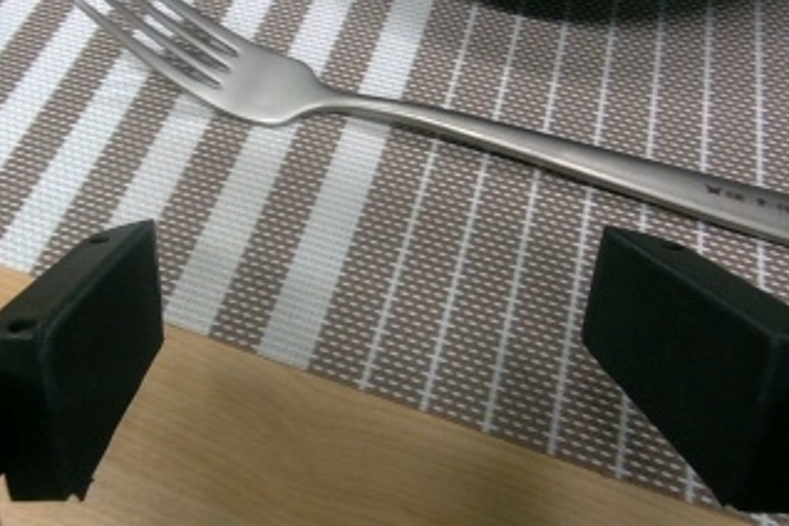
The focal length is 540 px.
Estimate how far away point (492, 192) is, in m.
0.13
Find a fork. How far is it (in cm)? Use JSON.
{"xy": [390, 110], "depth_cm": 13.5}
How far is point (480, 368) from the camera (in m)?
0.11
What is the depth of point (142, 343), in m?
0.09
